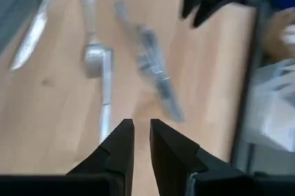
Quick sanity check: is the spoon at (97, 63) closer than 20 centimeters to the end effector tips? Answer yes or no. No
